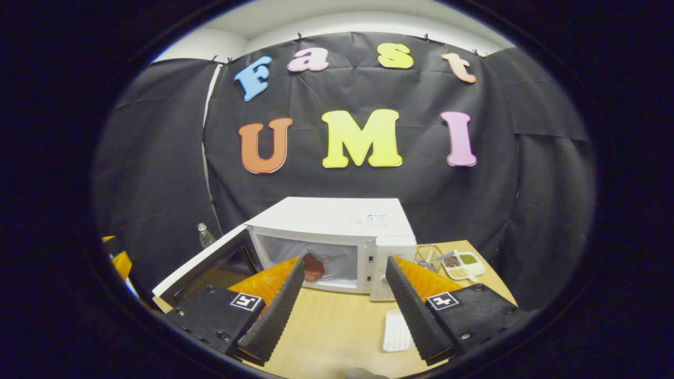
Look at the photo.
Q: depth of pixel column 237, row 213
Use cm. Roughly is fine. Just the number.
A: 90
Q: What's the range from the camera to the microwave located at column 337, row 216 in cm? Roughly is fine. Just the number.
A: 45
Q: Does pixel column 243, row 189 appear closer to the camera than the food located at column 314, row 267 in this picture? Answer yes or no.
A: no
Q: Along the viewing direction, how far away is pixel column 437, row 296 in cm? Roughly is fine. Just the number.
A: 6
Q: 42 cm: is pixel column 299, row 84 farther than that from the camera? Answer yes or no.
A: yes
